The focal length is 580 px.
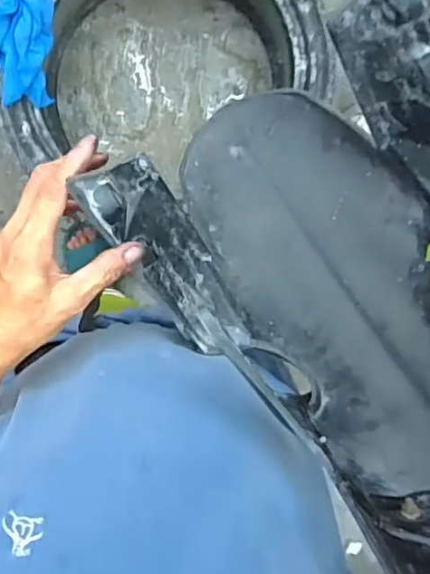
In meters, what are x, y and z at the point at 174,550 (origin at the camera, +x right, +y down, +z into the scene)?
(-0.020, 0.122, 0.275)

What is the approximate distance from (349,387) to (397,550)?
16.7 centimetres

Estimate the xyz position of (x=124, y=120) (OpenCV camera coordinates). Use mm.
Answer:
(-219, -398, 1342)

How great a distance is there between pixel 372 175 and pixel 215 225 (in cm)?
14.6

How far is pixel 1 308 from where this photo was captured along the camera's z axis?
0.36m

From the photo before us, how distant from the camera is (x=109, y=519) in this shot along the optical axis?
273 millimetres

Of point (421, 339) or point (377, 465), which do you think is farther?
point (421, 339)

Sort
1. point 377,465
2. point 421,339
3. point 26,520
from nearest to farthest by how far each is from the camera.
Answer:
1. point 26,520
2. point 377,465
3. point 421,339

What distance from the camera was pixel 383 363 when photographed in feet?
1.54

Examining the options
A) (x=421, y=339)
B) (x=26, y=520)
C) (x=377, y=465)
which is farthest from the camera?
(x=421, y=339)

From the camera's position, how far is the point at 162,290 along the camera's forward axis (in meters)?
0.44

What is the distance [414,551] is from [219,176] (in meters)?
0.37

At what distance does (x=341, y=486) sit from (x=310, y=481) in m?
0.02

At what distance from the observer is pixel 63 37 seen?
50.27 inches

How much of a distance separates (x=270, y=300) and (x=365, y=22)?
0.793 ft

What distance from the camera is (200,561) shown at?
276 mm

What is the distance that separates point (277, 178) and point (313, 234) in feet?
0.22

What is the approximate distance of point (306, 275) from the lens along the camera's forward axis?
0.54m

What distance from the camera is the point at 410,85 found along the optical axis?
0.41 metres

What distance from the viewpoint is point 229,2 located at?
1296 millimetres

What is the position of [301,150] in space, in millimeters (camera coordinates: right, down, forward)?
(80, -131, 560)
